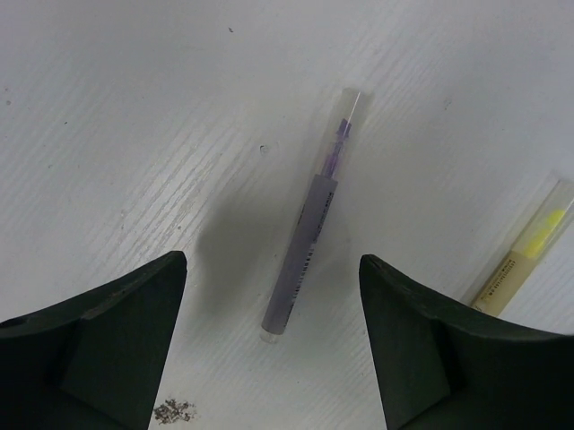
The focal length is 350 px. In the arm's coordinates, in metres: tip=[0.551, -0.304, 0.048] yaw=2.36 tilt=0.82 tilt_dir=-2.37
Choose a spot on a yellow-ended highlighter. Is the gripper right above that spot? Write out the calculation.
Yellow-ended highlighter: at (551, 219)
Going straight down, the gripper lands at: (270, 254)
Gap right in the picture: about 0.129 m
Gap up in the picture: about 0.018 m
Picture right, in the arm's axes = (cos(yaw), sin(yaw)) = (cos(2.36), sin(2.36)) = (-0.710, 0.704)
Picture up, in the arm's axes = (-sin(yaw), cos(yaw)) = (-0.704, -0.710)
Move = gap right * picture right + gap up * picture up = 0.129 * (-0.710, 0.704) + 0.018 * (-0.704, -0.710) = (-0.104, 0.078) m
Goal = tip + move = (0.551, -0.304) + (-0.104, 0.078) = (0.447, -0.226) m
Length of the move = sqrt((-0.104)^2 + 0.078^2) = 0.130 m
Lined up (within 0.02 m)? 0.130 >= 0.02, so no
